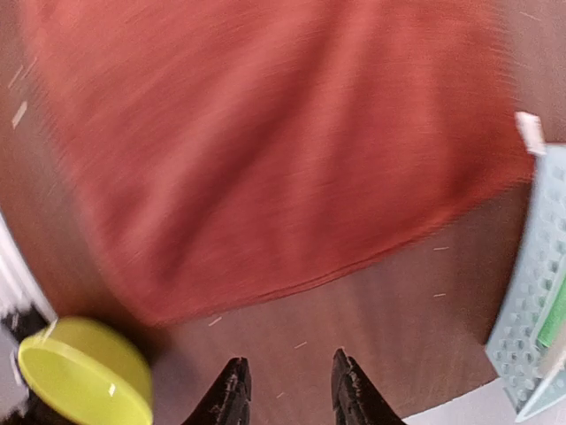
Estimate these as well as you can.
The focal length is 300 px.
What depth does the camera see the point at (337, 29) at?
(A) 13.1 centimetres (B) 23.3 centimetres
(A) 13.1 centimetres
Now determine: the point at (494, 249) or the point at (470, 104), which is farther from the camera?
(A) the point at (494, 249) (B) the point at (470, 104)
(A) the point at (494, 249)
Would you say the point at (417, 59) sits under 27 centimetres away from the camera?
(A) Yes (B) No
(A) Yes
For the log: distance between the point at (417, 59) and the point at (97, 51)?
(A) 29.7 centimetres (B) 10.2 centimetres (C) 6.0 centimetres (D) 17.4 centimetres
(D) 17.4 centimetres
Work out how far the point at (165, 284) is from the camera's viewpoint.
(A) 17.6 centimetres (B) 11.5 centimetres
(A) 17.6 centimetres
